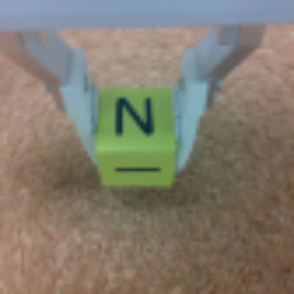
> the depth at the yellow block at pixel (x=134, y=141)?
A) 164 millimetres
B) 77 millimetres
A) 164 millimetres
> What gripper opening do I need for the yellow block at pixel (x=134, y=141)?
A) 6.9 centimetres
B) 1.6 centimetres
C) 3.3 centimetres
C) 3.3 centimetres
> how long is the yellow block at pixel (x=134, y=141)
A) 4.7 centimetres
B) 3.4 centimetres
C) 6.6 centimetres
A) 4.7 centimetres
